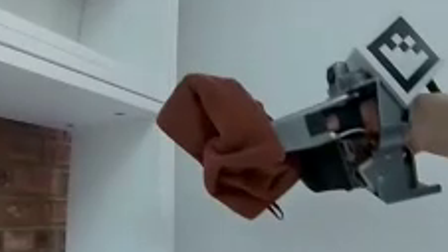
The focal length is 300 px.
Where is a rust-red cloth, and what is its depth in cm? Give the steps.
Pixel: (224, 141)
Edge pixels: (203, 167), (269, 117)
Size in pixels = sqrt((269 - 203)^2 + (167 - 117)^2) = 83 px
Physical size: about 6.9 cm
Distance from the camera = focal length * physical size / size in pixels = 300 * 6.9 / 83 = 24.9 cm
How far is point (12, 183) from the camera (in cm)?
50.3
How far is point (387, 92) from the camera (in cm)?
22.0
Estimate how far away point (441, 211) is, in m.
0.463
